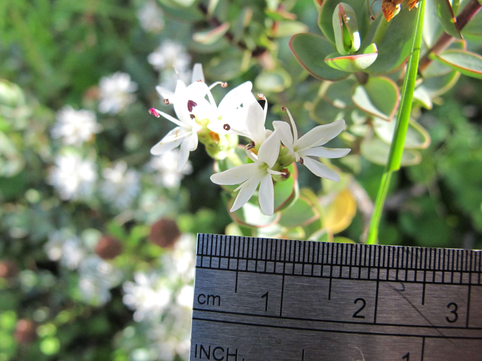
If I'm looking through this camera, how far away is the leaf with red margin at 315,56? I need it in centimetres. Number only. Answer: 6.2
What depth would a depth sensor at the camera report for the flower cluster at 247,127? I need it in centimetres. Number only. Answer: 5.6
So how far away from us is the white flower at 183,122 in this picture? I need it in centimetres. Number only. Answer: 6.1
The green leaf at 393,42 is less than 2.4 cm from camera, true? Answer: no
Checking: how far is the spot at pixel 410,291 from my camera right now? I need it in centimetres. Number only. Answer: 6.3
Estimate how far from the lens the spot at pixel 454,310 is. I need it in centimetres. Number only. Answer: 6.3
At what distance from the camera does the spot at pixel 320,303 appear? I need it in centimetres. Number only. Answer: 6.3
What is the true 3D distance from the flower cluster at 247,127 to the green leaf at 393,42? I need it in centimetres. Number only. Answer: 1.9
